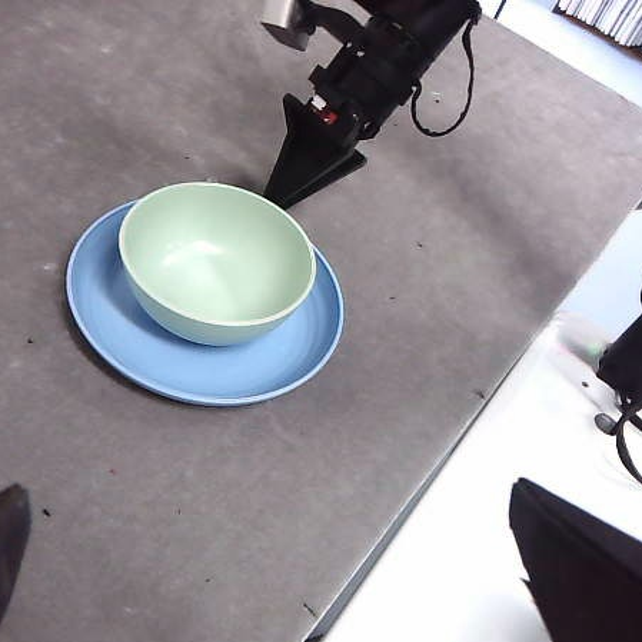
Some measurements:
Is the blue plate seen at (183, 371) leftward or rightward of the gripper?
left
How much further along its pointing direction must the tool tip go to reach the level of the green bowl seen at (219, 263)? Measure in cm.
38.8 centimeters
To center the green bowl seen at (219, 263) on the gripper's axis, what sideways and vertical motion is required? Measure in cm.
left: 4.2 centimeters, down: 4.7 centimeters
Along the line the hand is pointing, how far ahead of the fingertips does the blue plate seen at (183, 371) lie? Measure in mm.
299 millimeters
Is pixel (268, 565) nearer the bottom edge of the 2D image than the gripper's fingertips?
yes
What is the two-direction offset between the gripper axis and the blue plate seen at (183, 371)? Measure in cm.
left: 6.1 centimeters, down: 9.9 centimeters
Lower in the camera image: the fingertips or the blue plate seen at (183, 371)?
the fingertips
